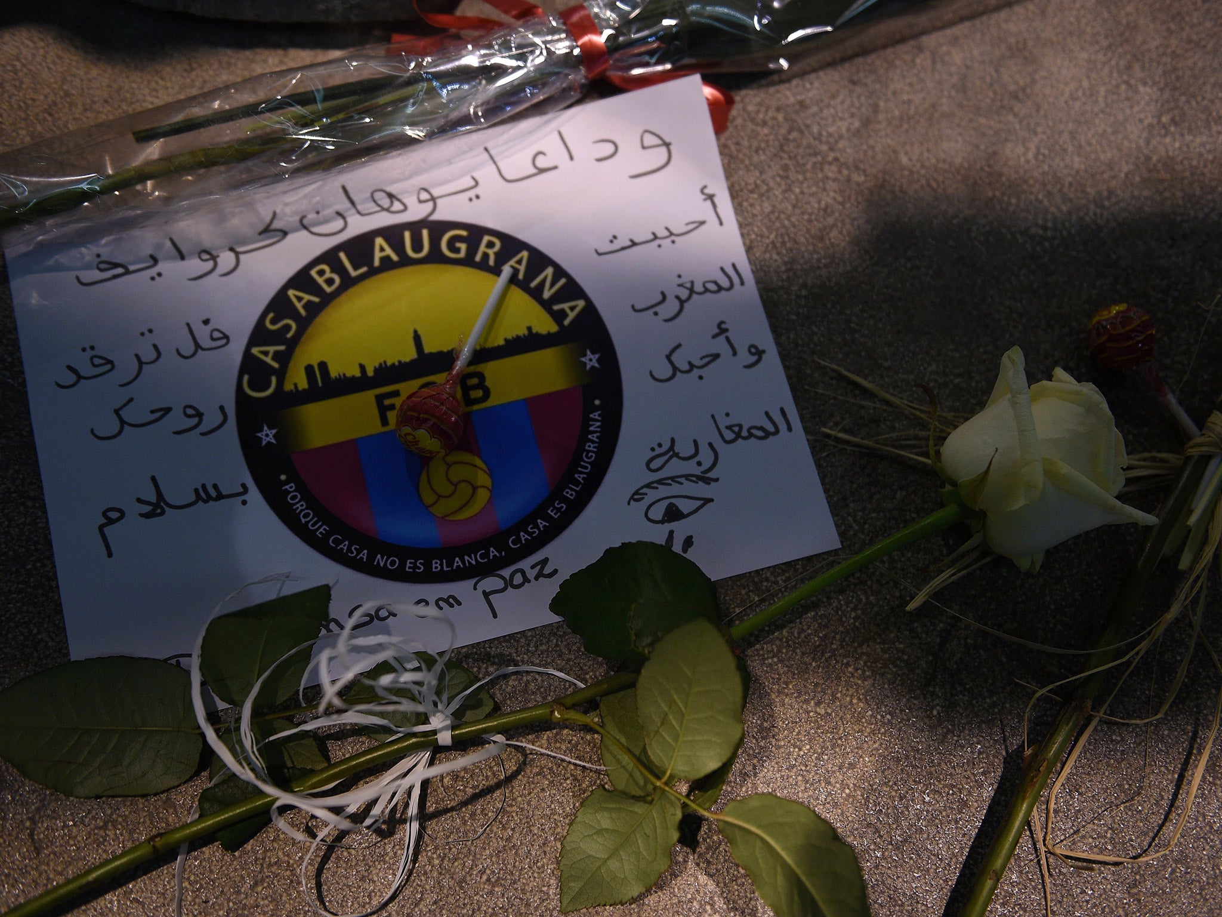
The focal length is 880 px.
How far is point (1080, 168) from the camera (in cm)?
42.5
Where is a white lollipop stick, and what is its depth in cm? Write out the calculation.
Location: (481, 322)
Edges: (452, 378), (510, 265)
Span in pixels = sqrt((510 - 452)**2 + (378 - 265)**2) = 127 px
Physical span ~ 5.5 cm
Distance from the camera = focal length * physical span / span in pixels = 880 * 5.5 / 127 = 38.1 cm
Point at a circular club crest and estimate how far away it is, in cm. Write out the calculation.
Location: (401, 350)
Edges: (236, 412), (621, 394)
Span in pixels = sqrt((621 - 236)**2 + (412 - 394)**2) = 385 px
Physical span ~ 16.9 cm
Distance from the camera = focal length * physical span / span in pixels = 880 * 16.9 / 385 = 38.6 cm
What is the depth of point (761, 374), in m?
0.395
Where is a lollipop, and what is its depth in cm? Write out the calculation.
Location: (441, 400)
Edges: (414, 451), (510, 268)
Span in pixels = sqrt((510 - 414)**2 + (451 - 268)**2) = 207 px
Physical span ~ 8.3 cm
Distance from the camera = focal length * physical span / span in pixels = 880 * 8.3 / 207 = 35.3 cm
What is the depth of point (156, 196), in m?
0.400
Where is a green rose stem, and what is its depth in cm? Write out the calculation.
Location: (852, 565)
Edges: (730, 636), (962, 506)
Span in pixels = sqrt((962 - 730)**2 + (636 - 506)**2) = 266 px
Physical span ~ 9.6 cm
Distance from the camera = focal length * physical span / span in pixels = 880 * 9.6 / 266 = 31.8 cm
